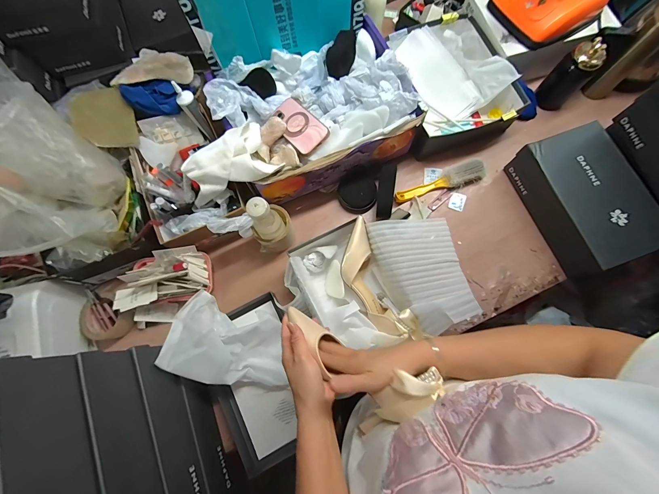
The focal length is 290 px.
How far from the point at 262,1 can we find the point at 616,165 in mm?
798

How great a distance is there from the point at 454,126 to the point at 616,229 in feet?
1.321

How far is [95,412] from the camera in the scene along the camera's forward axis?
359 mm

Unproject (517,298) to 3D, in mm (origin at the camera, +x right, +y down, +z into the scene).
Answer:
(413, 112, 633)

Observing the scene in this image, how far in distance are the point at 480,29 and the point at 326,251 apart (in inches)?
26.33

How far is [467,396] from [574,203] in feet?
1.733

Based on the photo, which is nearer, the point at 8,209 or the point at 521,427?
the point at 521,427

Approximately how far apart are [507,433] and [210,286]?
55.7 centimetres

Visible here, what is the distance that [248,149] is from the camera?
1.943 feet

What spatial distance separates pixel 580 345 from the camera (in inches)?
11.86

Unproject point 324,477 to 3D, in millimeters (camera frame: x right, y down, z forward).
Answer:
(-6, 274, 343)

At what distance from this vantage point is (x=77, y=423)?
13.14 inches

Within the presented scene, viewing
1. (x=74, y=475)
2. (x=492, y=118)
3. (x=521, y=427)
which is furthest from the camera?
(x=492, y=118)

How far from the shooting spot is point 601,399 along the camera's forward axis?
21.4 cm

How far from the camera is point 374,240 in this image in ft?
1.952

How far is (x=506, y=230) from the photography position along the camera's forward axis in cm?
66.9

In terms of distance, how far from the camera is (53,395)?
1.059 ft

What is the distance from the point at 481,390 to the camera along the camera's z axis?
0.909 ft

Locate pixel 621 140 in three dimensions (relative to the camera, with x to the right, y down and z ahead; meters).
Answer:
(0.637, -0.233, 0.628)

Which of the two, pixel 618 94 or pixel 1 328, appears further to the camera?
pixel 618 94

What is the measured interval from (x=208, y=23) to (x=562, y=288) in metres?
1.080

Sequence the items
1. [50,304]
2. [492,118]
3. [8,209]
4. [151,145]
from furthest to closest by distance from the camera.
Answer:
[492,118]
[151,145]
[50,304]
[8,209]

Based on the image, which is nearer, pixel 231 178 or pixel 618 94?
pixel 231 178
